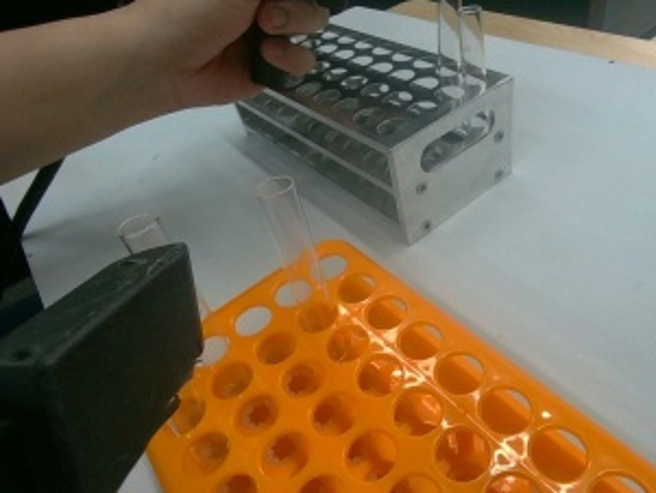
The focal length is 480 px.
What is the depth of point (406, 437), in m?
0.167
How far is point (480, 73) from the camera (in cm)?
29.9
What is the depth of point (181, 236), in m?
0.355
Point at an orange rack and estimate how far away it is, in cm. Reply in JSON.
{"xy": [358, 417], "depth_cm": 17.5}
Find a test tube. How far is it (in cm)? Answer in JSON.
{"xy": [277, 197], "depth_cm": 17.3}
